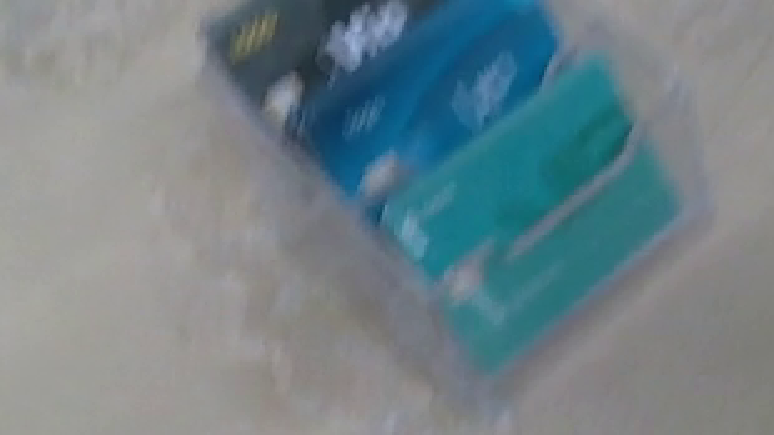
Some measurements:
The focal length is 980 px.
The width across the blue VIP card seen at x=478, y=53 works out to 34 mm.
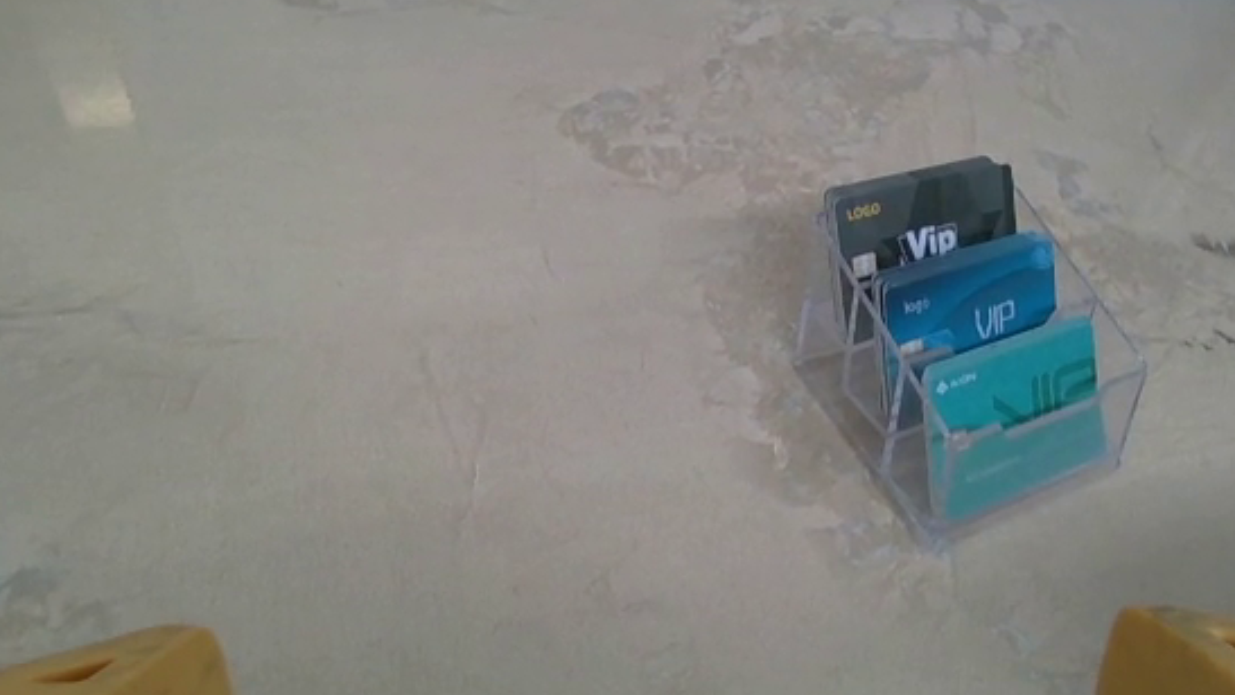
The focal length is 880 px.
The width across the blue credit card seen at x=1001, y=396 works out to 59 mm.
